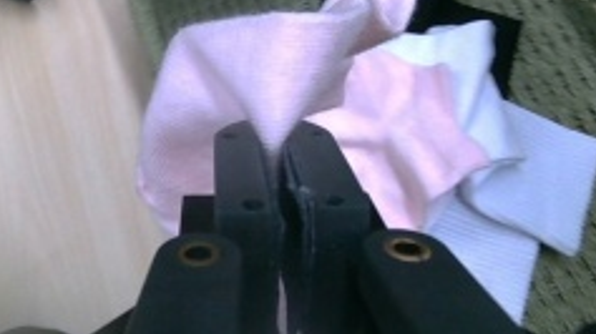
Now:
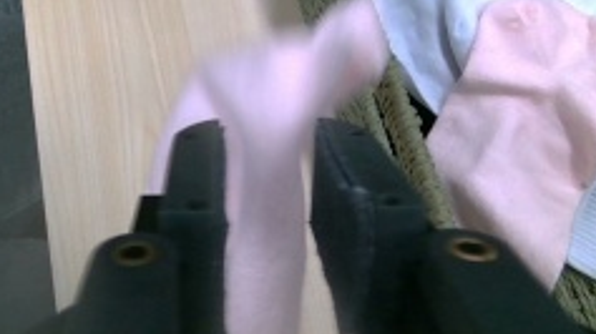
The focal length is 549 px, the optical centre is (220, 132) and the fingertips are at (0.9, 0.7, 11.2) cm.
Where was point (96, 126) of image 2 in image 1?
out of view
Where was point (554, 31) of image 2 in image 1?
[380, 84]
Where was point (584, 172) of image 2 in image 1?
[415, 215]
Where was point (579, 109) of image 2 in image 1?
[403, 158]
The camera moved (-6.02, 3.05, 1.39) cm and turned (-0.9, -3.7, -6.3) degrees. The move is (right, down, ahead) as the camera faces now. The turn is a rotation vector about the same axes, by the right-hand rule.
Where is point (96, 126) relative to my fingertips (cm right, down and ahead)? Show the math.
Match in image 1: out of view, so can't triangulate
Depth by eye ~ 34.2 cm
Right of the camera = (x - centre x) * depth / focal length = (96 - 220) * 34.2 / 549 = -7.7 cm
Down from the camera = (y - centre y) * depth / focal length = (126 - 132) * 34.2 / 549 = -0.4 cm
Offset = (right, down, depth) - fingertips = (-7.7, -0.4, 34.2) - (0.9, 0.7, 11.2) = (-8.6, -1.1, 23.0) cm
Would the fingertips close on that exact spot? no
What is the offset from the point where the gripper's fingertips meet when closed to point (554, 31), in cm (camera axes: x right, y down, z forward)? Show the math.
Match in image 1: (380, 84)
Lens distortion: small
Corrected for the turn = (380, 84) rotated by (0.9, 3.7, 6.3) degrees = (424, 94)
Shift in x = 424 - 554 = -130 px
Pixels from centre = 424 - 220 = 204 px
Depth = (focal length * move right - pixels from centre * move ahead) / shift = (549 * (-6.02) - 204 * 1.39) / (-130) = (-3304.98 - 283.56) / (-130) = -3588.54 / (-130) = 27.6 cm
Right of the camera ~ 17.0 cm
Down from the camera ~ -5.1 cm
Offset = (right, down, depth) - fingertips = (17.0, -5.1, 27.6) - (0.9, 0.7, 11.2) = (16.1, -5.8, 16.4) cm
Would the fingertips close on that exact spot? no
